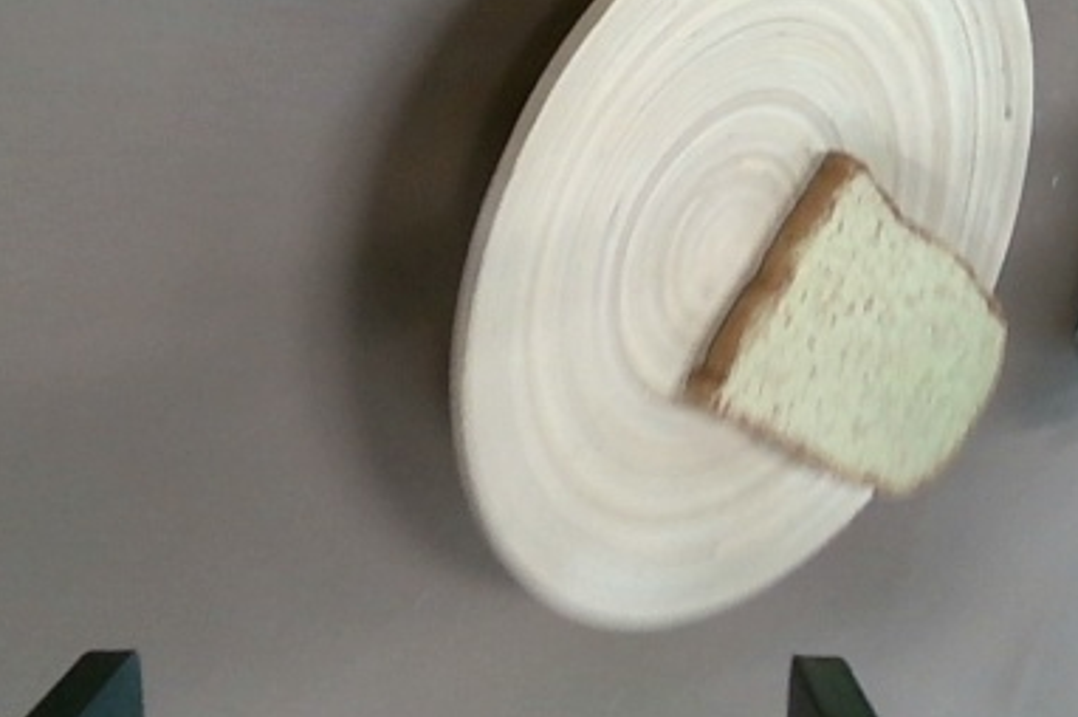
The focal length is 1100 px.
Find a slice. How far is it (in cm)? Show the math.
Pixel: (853, 357)
Endpoints: (798, 452), (930, 239)
Span in pixels = sqrt((930 - 798)^2 + (452 - 239)^2) = 251 px
True span: about 10.5 cm
Depth = focal length * true span / span in pixels = 1100 * 10.5 / 251 = 46.0 cm
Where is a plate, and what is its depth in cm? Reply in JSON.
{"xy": [828, 4], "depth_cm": 39.2}
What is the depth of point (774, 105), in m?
0.408
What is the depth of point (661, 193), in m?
0.389
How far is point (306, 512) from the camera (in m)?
0.361
